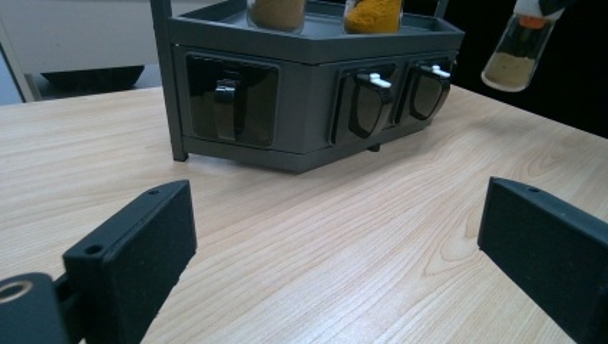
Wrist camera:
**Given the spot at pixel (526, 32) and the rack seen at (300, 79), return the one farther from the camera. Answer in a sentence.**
When the spot at pixel (526, 32) and the rack seen at (300, 79) are compared by camera distance, the farther is the spot at pixel (526, 32).

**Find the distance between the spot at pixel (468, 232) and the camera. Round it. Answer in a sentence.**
The z-distance from the camera to the spot at pixel (468, 232) is 33 cm.

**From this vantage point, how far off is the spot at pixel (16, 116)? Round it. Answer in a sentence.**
The distance between the camera and the spot at pixel (16, 116) comes out to 43 cm.

